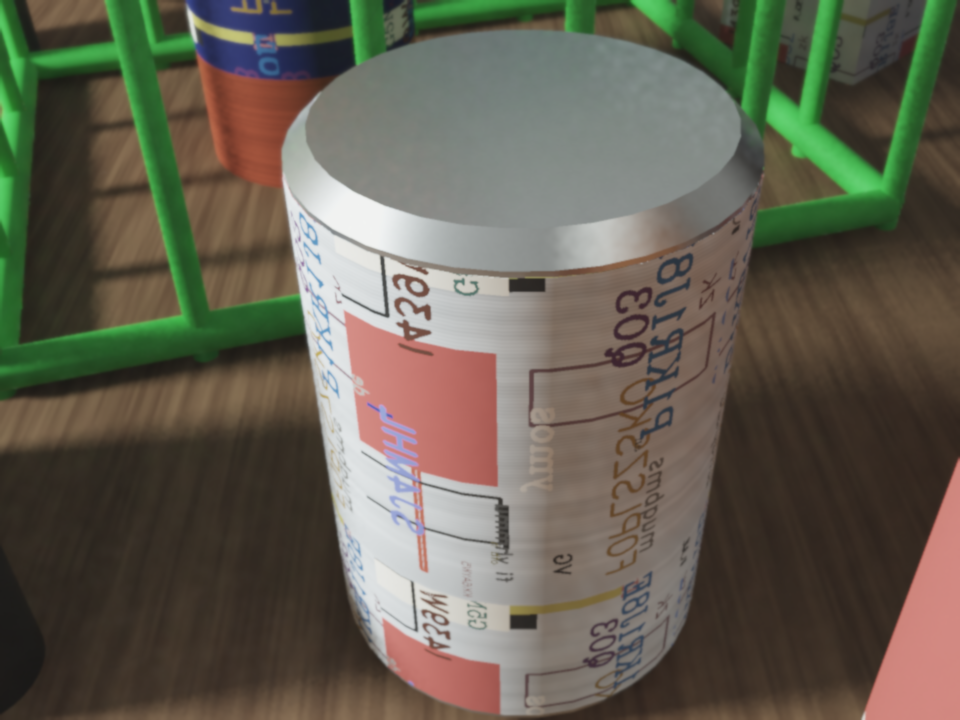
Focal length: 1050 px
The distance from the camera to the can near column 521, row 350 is 0.14 m.
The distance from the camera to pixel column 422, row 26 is 0.46 m.
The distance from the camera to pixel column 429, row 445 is 0.16 m.
